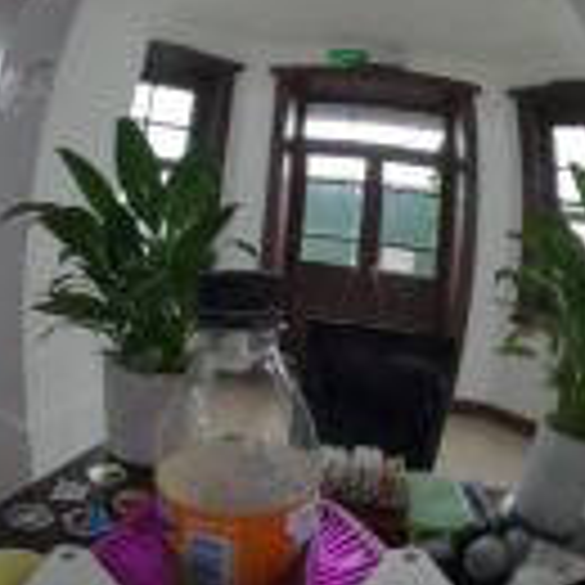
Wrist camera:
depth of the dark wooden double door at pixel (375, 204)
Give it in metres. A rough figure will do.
3.5 m.
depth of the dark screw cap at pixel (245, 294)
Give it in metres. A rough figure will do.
0.1 m.
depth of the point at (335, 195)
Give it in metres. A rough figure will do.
3.5 m.
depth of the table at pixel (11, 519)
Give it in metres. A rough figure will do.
0.3 m.
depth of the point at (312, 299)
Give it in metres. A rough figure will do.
3.6 m.
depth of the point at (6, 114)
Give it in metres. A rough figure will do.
1.0 m.
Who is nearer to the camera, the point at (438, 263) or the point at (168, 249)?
The point at (168, 249), by the look of it.
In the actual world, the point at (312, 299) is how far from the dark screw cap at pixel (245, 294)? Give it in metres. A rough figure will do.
Around 3.5 m, point to point.
